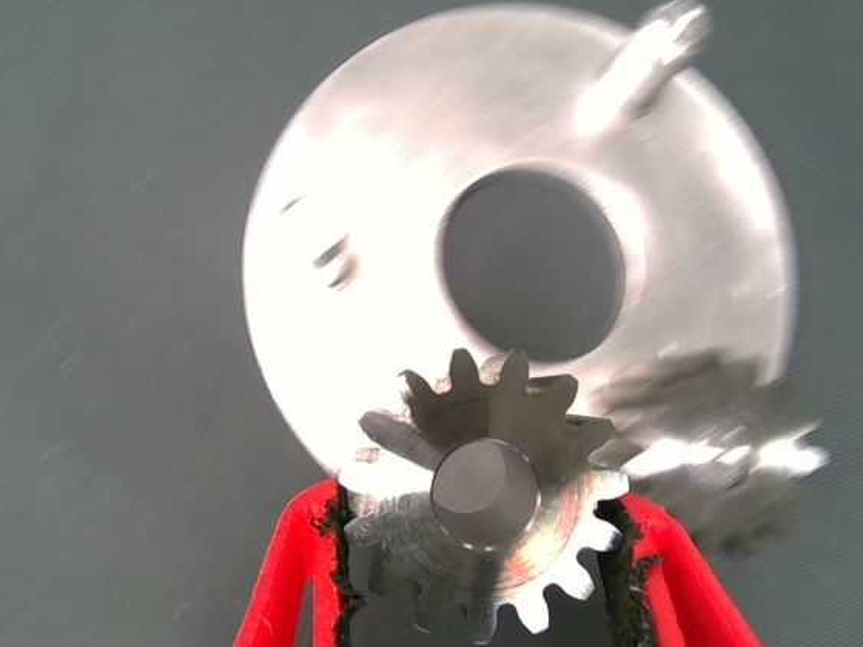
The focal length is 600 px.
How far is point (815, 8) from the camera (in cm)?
17.2
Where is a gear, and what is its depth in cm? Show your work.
Position in the image: (452, 533)
Edges: (419, 627), (529, 393)
Size in pixels = sqrt((529 - 419)**2 + (627 - 393)**2) = 259 px
Actual size ~ 3.6 cm
Distance from the camera = focal length * actual size / size in pixels = 600 * 3.6 / 259 = 8.3 cm
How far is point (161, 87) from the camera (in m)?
0.144
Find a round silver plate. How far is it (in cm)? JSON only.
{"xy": [469, 94], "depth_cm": 14.7}
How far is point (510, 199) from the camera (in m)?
0.151
